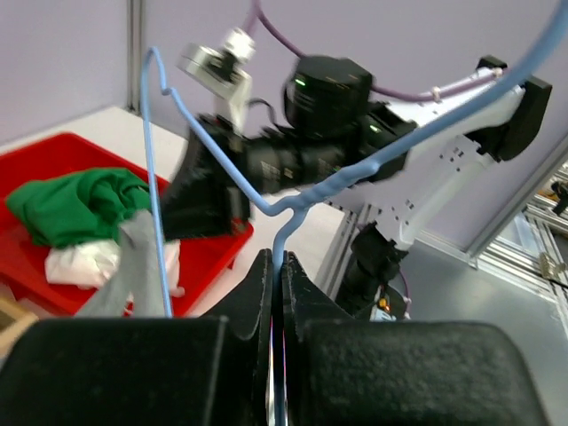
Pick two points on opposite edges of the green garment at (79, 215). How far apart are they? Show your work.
Actual size ≈ 11.0 cm
Endpoints: (74, 173), (83, 241)
Apparent size = √((83 − 74)² + (241 − 173)²) = 69 px
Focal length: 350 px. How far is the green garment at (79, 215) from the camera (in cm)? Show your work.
Distance = focal length × actual size / apparent size = 350 × 11.0 / 69 = 55.8 cm
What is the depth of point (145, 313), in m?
0.27
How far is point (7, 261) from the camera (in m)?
0.52
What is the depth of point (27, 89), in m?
0.71
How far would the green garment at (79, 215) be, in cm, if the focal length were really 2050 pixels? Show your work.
Distance = focal length × actual size / apparent size = 2050 × 11.0 / 69 = 326.8 cm
